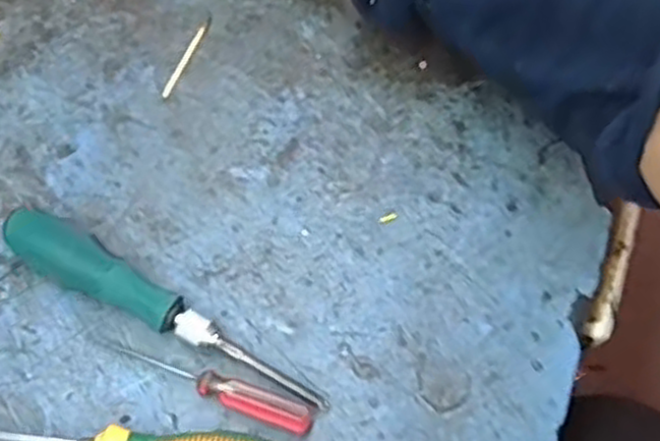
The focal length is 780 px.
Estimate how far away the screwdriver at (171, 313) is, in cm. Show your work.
Edges: (18, 208), (323, 409)
Physical size parallel to the image plane ~ 18.3 cm
Size in pixels = sqrt((323 - 18)**2 + (409 - 208)**2) = 365 px
Distance from the camera = focal length * physical size / size in pixels = 780 * 18.3 / 365 = 39.1 cm
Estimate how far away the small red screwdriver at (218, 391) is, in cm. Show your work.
Edges: (103, 340), (312, 428)
Physical size parallel to the image plane ~ 11.2 cm
Size in pixels = sqrt((312 - 103)**2 + (428 - 340)**2) = 227 px
Distance from the camera = focal length * physical size / size in pixels = 780 * 11.2 / 227 = 38.5 cm
